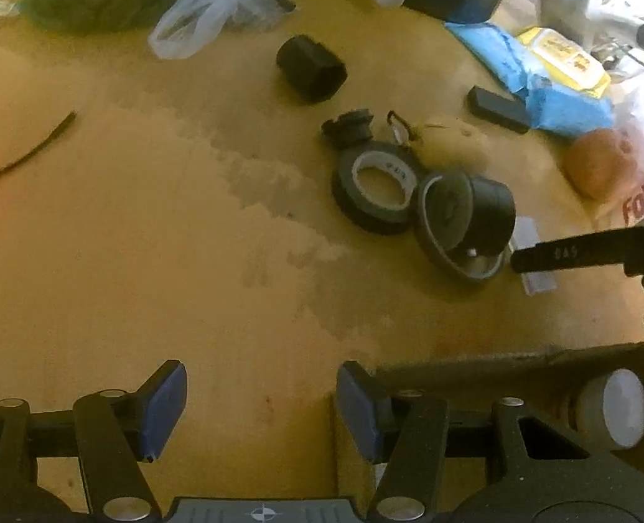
> Let me know whether the point at 317,407 is farther from the camera than 36 cm. True or false?
False
> what depth is the point at 615,150 at
Answer in centimetres.
38.3
> What's the range from the camera to the point at 621,106, in centimetres?
47.2
> I want to know how far the point at 391,234 is from the point at 233,359. Answer in centimetres.
14.4
> What's the camera depth reading for the point at 391,234, in centimetres?
33.0
> Is the point at 190,227 at less than 68 cm from the camera? True or false?
True
> What's the depth to the point at 233,359, in centimetres?
26.3
> The point at 621,106 to the point at 615,150, how far, in centimetres?
15.3
